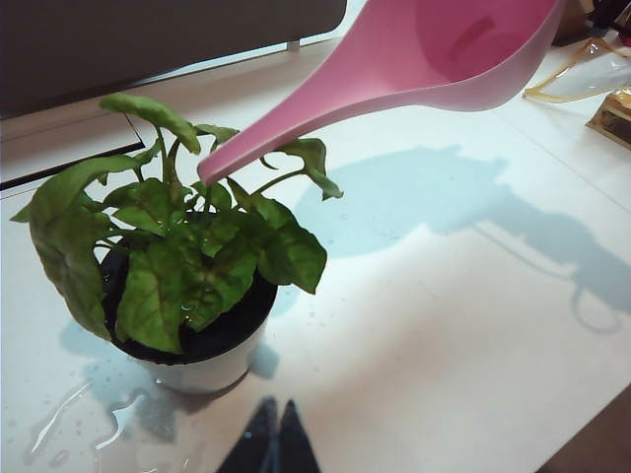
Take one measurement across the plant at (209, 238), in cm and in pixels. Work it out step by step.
Physical size ≈ 15.2 cm
Edge pixels: (34, 195), (323, 266)
Size in pixels = sqrt((323 - 34)^2 + (266 - 195)^2) = 298 px
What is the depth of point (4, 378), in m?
0.404
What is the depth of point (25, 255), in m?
0.487
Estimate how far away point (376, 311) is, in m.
0.485
